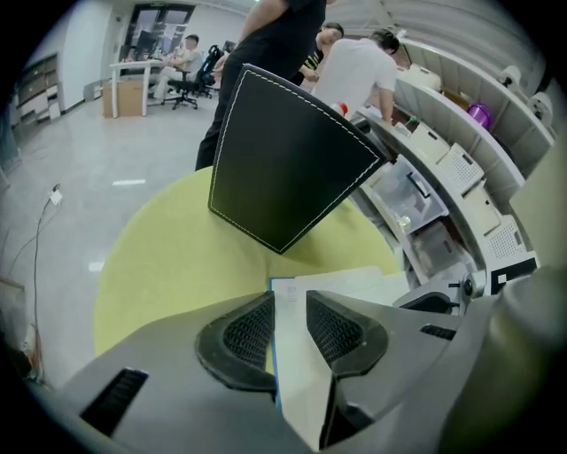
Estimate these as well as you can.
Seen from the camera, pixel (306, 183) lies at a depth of 8 cm.
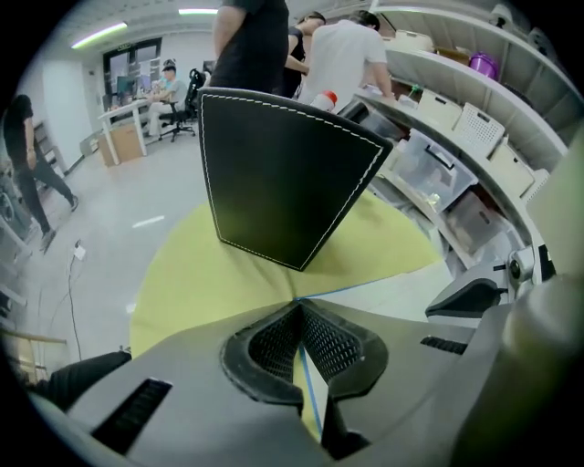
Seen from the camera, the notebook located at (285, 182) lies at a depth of 7 cm.
